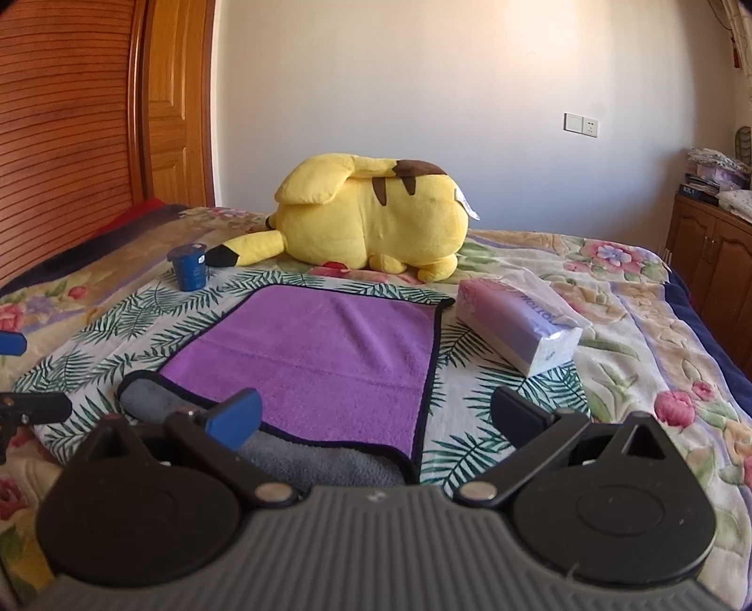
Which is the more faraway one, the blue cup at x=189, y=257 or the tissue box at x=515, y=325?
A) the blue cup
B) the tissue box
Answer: A
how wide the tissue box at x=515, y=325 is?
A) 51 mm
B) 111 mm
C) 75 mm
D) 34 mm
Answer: C
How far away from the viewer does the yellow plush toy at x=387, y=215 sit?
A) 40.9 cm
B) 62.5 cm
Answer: B
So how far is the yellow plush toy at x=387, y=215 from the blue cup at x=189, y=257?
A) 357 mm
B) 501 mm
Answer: A
